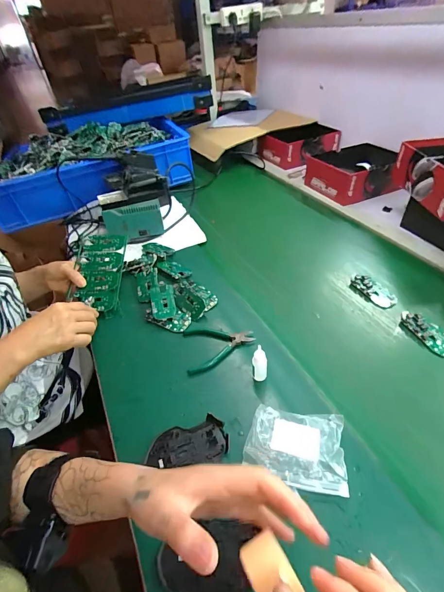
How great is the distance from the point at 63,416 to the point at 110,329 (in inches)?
8.47

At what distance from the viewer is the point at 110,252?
26.64 inches

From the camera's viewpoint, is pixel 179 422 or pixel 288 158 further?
pixel 288 158

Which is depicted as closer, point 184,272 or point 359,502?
point 359,502

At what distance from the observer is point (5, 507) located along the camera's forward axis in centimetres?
31.2

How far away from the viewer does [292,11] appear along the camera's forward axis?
4.290 ft

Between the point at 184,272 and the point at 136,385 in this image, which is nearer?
the point at 136,385

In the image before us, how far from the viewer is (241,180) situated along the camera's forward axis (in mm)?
1131

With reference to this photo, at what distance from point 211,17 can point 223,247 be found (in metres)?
0.992

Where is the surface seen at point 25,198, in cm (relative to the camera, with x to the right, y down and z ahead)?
(-57.4, -28.5, 88.2)

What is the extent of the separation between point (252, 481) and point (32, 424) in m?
0.520

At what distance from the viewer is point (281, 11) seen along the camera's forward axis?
1.275m

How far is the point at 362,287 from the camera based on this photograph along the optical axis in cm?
60.8

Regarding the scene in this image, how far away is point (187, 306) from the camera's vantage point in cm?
59.7

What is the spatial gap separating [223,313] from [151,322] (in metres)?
0.144

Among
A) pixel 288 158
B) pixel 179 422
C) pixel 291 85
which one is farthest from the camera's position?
pixel 291 85

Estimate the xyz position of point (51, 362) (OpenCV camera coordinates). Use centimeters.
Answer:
(-37.2, 14.5, 65.6)

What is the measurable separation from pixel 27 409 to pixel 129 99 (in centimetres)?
105.6

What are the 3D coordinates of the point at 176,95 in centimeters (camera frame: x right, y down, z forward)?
(-16.3, -71.0, 106.9)

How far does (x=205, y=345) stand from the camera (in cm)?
53.3

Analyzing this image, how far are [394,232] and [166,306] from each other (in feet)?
1.906

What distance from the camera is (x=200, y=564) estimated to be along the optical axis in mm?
184

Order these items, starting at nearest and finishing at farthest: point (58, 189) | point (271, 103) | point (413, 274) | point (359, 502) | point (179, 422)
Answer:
point (359, 502) → point (179, 422) → point (413, 274) → point (58, 189) → point (271, 103)
